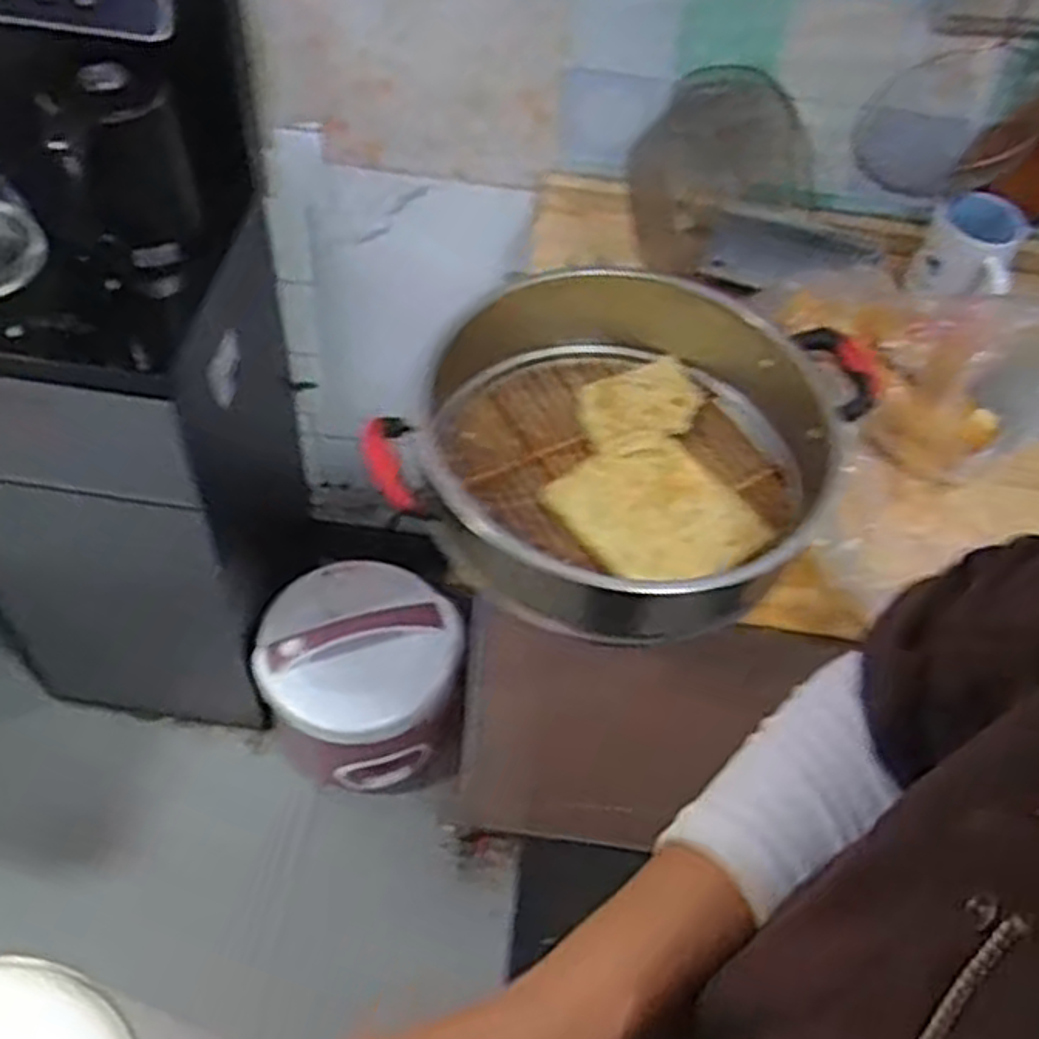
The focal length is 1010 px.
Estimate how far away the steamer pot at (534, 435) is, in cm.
78.2
